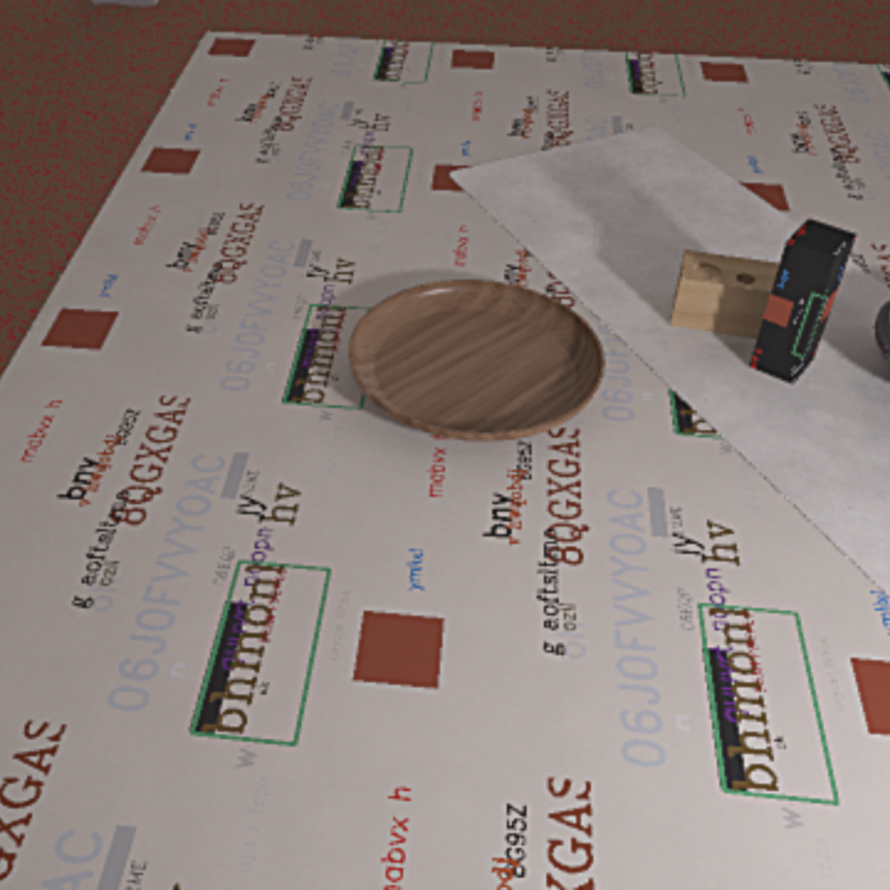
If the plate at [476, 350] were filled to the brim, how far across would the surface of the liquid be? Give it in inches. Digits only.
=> 7.0
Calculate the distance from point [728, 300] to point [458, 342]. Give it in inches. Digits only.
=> 7.8
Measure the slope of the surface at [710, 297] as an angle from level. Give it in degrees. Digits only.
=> 89
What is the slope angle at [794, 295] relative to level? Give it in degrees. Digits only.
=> 90
